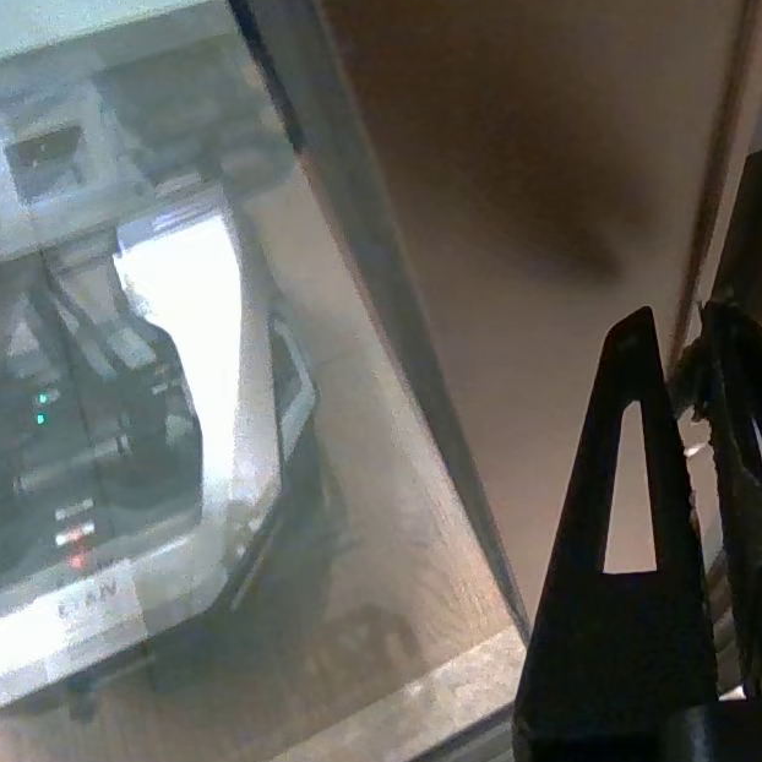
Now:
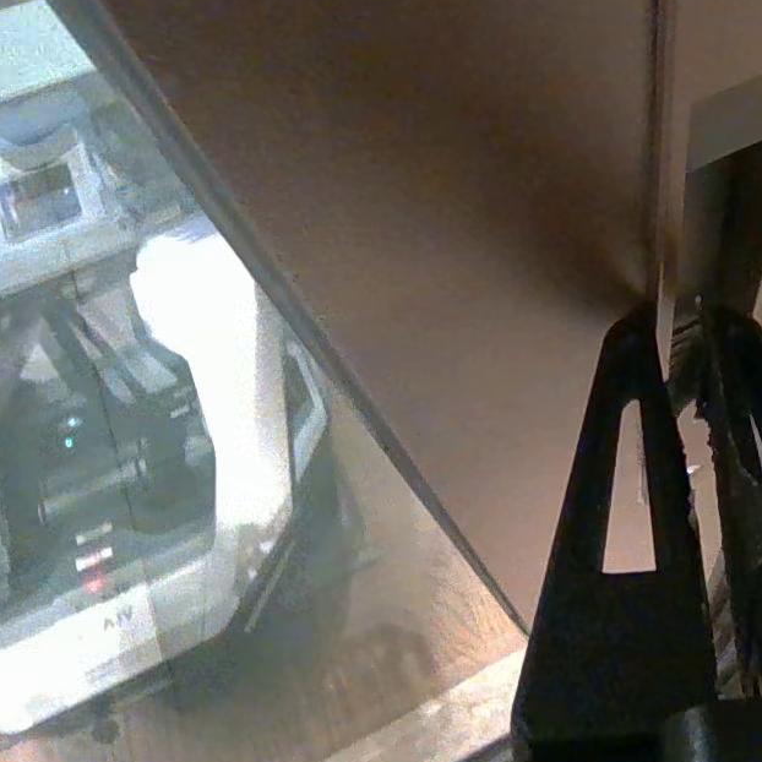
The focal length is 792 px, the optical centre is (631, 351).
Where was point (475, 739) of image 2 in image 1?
[459, 719]
